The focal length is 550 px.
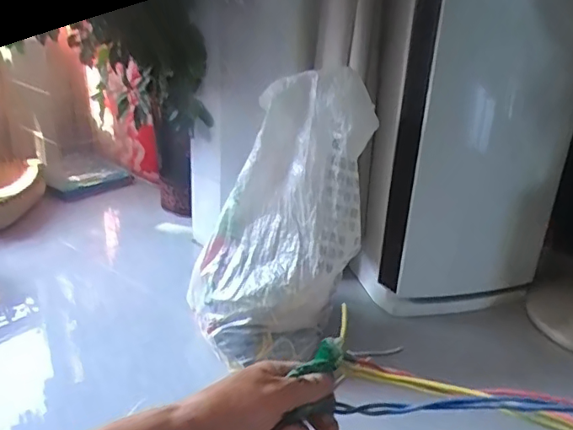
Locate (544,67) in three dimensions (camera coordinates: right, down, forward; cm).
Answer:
(63.7, -36.3, 136.1)

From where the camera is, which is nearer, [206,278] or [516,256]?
[206,278]

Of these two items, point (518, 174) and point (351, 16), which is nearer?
point (351, 16)

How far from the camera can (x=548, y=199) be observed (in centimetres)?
151.5

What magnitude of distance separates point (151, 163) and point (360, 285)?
3.614 feet

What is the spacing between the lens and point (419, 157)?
135.1 centimetres

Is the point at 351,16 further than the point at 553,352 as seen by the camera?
No

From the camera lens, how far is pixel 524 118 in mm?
1465

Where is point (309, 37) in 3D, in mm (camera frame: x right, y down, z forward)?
(62, -475, 1478)

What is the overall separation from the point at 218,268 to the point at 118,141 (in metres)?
1.24

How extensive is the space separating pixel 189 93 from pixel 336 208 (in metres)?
0.75

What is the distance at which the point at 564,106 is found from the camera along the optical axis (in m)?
1.38

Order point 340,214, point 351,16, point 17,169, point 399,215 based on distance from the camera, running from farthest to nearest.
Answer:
point 17,169, point 399,215, point 351,16, point 340,214

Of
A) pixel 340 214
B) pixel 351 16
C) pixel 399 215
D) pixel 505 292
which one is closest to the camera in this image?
pixel 340 214

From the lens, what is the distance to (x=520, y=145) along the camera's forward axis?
4.855 feet

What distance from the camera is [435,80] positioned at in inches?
49.22

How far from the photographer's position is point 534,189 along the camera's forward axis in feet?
4.92

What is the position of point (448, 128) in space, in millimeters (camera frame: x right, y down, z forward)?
(399, -213, 1357)

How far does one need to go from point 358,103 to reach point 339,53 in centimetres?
27.0

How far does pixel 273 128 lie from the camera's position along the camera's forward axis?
119.1 cm

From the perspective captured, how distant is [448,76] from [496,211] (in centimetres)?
46.4

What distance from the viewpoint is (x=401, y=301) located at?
5.054 ft

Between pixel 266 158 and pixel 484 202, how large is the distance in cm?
66.5
